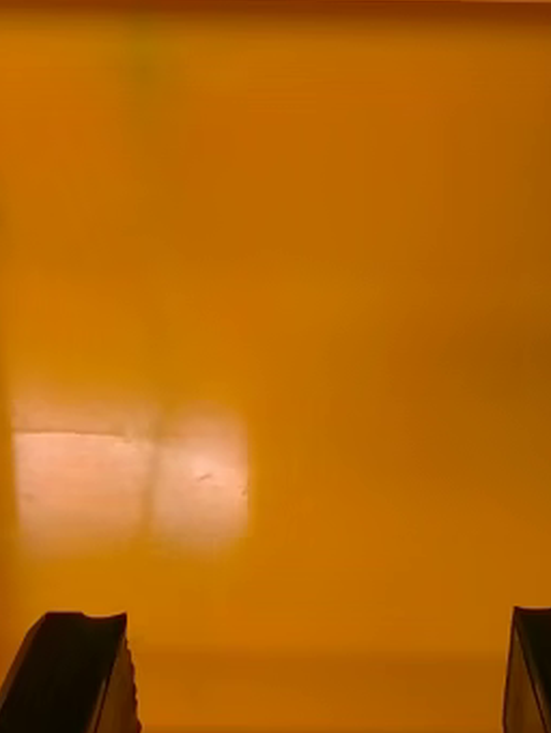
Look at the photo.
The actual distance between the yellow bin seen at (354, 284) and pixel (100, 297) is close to 7.3 cm.
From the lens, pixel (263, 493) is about 27.7 cm away.
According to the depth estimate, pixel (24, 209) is 23.3 cm from the camera.
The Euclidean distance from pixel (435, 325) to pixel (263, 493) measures 7.9 cm.
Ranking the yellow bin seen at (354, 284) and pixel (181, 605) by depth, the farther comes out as pixel (181, 605).
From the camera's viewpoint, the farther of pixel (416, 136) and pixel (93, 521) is pixel (93, 521).
